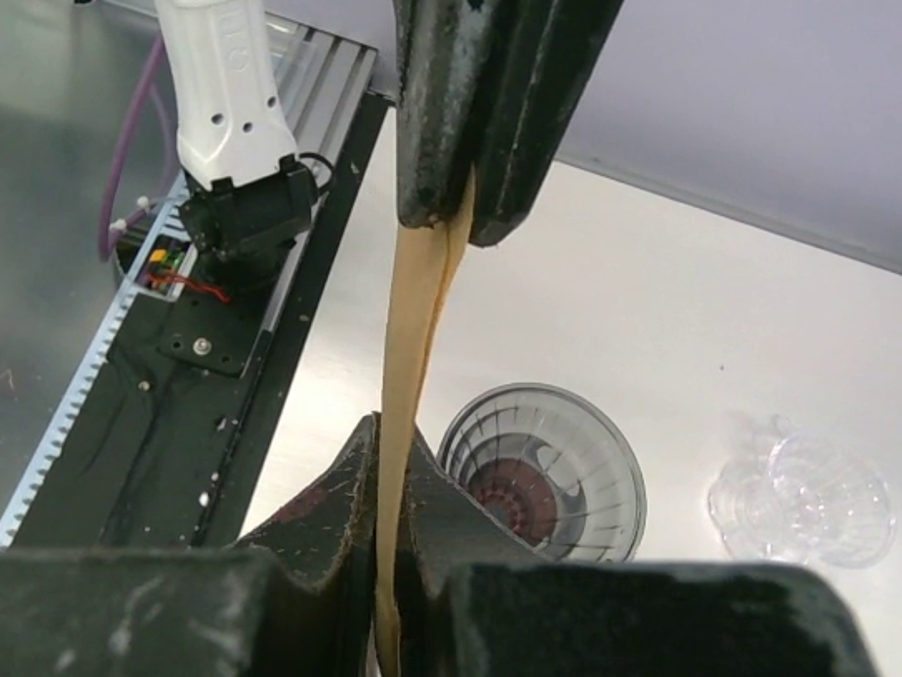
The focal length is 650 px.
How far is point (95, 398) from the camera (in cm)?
48.9
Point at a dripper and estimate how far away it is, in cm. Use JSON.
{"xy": [545, 473], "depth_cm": 36.3}
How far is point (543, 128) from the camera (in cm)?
6.3
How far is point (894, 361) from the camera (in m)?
0.664
